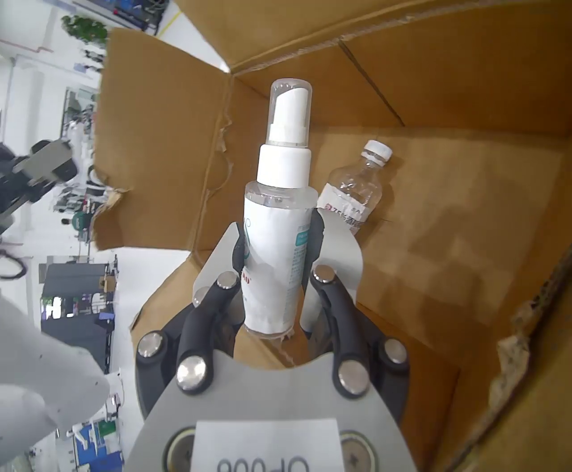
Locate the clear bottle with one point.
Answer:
(357, 192)

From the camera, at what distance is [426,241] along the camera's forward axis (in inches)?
8.73

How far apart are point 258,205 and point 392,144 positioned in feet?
0.758

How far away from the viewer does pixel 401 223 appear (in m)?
0.241

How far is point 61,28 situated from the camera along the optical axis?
387.2 cm

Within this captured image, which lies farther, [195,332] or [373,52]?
[373,52]

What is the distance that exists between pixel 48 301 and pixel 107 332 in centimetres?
133.6

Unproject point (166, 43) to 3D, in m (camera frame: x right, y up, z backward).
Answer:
(-0.114, 0.193, -0.207)

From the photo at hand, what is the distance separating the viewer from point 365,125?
0.263 meters

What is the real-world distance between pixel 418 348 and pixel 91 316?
6293 millimetres

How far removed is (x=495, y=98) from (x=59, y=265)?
6.303m

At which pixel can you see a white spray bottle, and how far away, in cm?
(277, 233), 10.0 cm

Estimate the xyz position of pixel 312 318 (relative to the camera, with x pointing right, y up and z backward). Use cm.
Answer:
(1.4, -3.5, -8.4)

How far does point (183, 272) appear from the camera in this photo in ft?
0.877

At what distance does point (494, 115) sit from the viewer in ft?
0.518

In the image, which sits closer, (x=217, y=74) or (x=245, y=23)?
(x=245, y=23)

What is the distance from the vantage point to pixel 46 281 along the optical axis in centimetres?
408.4

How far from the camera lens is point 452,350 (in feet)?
0.653

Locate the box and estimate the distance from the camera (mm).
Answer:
(469, 233), 194 mm

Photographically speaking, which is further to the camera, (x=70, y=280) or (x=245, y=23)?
(x=70, y=280)
